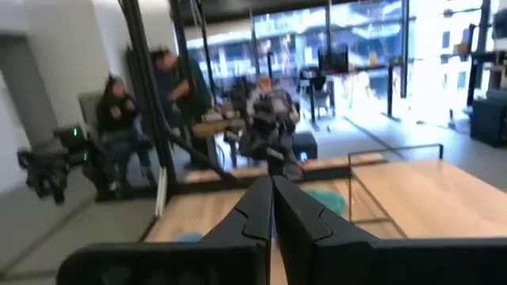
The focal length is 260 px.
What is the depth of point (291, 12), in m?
4.159
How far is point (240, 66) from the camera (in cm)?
435.0
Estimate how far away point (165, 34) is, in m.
3.688
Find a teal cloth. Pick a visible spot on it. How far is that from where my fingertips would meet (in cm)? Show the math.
Where the fingertips would meet: pixel (277, 185), depth ≈ 10.9 cm
Teal cloth: pixel (328, 197), depth ≈ 69.3 cm
Forward = object depth − fingertip depth = 69.3 − 10.9 = 58.4 cm
Right of the fingertips ≈ 19.4 cm
Down from the fingertips ≈ 13.1 cm
Distance = √(forward² + right² + down²) = √(58.4² + 19.4² + 13.1²) = 62.9 cm
